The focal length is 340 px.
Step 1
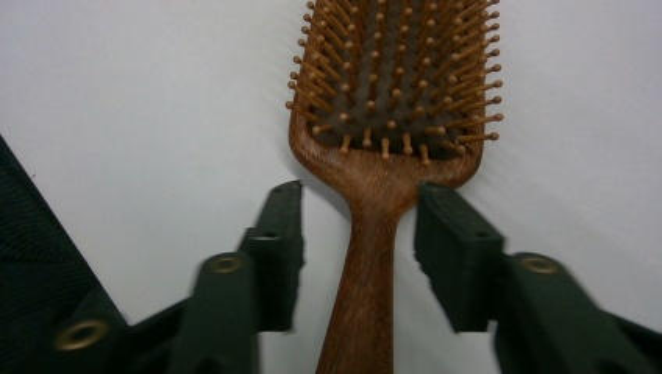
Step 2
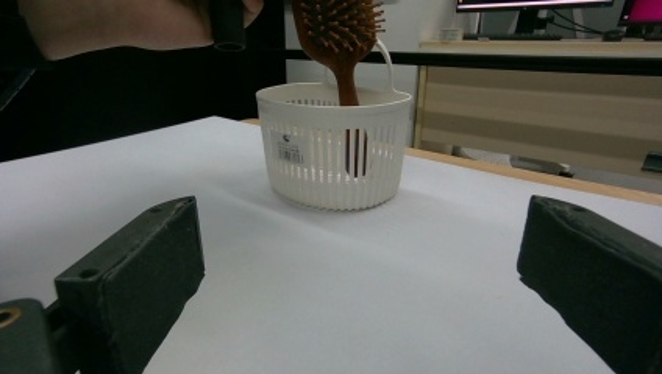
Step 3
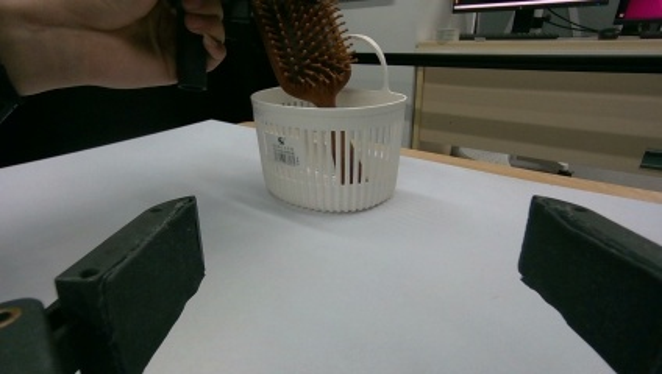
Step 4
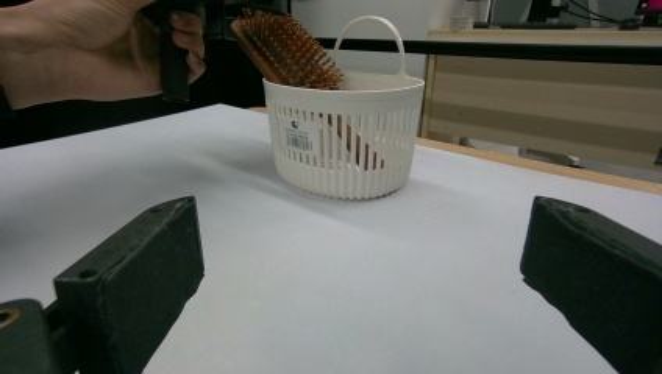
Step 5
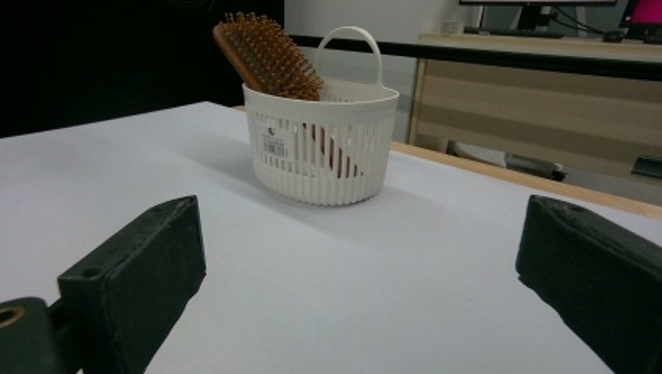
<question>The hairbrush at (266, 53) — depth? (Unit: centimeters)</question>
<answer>35.3 centimetres</answer>
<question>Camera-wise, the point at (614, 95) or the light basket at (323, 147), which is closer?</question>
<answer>The light basket at (323, 147)</answer>
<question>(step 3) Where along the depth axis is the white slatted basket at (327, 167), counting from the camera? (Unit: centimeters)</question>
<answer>30.3 centimetres</answer>
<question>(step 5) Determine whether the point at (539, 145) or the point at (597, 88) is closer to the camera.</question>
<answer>The point at (597, 88)</answer>
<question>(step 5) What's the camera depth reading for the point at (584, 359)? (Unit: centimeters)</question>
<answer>18.6 centimetres</answer>
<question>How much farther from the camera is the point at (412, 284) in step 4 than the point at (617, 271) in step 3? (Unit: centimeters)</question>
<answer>15.5 centimetres</answer>
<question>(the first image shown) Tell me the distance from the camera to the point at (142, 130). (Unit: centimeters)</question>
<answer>16.3 centimetres</answer>
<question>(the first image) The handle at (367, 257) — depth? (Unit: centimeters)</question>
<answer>12.7 centimetres</answer>
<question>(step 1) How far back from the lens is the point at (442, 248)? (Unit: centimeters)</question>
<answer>8.0 centimetres</answer>
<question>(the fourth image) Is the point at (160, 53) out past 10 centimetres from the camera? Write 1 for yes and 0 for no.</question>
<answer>1</answer>
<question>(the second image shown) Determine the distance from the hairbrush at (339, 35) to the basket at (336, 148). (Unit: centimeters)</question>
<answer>10.3 centimetres</answer>
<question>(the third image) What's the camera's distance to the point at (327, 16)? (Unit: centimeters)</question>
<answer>32.0 centimetres</answer>
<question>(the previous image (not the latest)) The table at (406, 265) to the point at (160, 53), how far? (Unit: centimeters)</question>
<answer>29.9 centimetres</answer>
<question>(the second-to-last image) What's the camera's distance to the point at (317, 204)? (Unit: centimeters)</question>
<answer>31.3 centimetres</answer>
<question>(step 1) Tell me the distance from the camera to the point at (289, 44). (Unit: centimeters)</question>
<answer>17.9 centimetres</answer>
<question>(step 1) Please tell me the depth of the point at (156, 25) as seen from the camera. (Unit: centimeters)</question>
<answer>18.4 centimetres</answer>
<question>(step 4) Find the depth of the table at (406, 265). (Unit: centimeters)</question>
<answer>23.5 centimetres</answer>
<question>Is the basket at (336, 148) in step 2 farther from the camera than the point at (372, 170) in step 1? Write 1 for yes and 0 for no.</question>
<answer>1</answer>
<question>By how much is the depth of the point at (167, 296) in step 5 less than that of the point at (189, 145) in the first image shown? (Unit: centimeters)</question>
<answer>8.5 centimetres</answer>
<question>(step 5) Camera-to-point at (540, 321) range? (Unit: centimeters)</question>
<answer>20.8 centimetres</answer>
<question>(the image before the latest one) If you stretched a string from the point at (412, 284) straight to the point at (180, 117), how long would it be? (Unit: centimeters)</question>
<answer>53.4 centimetres</answer>
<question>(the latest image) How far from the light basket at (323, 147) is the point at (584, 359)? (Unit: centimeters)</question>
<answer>22.5 centimetres</answer>
